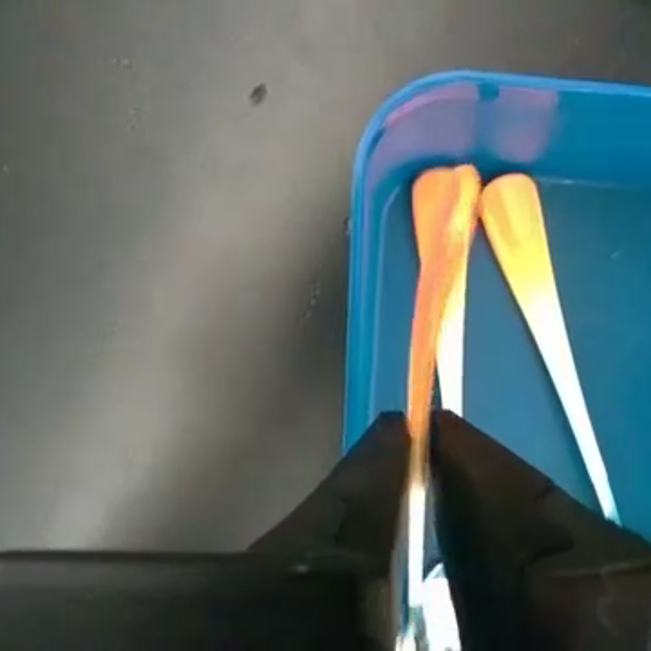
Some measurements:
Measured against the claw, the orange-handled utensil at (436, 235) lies right.
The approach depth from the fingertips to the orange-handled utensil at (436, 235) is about 0.07 m.
